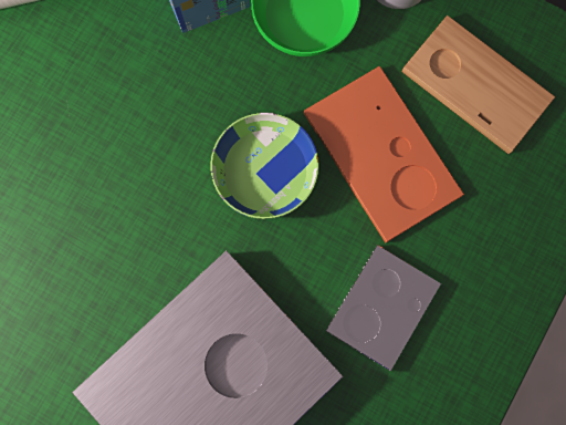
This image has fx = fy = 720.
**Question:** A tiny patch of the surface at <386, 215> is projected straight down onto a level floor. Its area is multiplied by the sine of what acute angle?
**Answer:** 90 degrees

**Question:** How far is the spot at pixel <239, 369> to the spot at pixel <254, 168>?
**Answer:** 7.2 in

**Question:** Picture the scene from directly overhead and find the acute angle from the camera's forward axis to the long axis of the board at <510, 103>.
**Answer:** 50 degrees

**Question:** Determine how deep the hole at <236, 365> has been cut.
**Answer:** 0.5 in

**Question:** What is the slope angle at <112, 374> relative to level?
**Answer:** 0 degrees

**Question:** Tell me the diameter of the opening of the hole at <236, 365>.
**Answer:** 2.1 in

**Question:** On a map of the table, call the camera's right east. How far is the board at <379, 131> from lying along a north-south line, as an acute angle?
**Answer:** 30 degrees

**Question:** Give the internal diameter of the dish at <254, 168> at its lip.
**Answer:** 3.7 in

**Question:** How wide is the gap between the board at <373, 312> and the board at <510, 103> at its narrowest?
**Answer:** 5.5 in

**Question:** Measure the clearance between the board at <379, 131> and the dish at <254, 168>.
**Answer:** 0.6 in

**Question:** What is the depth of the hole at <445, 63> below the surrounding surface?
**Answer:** 0.2 in

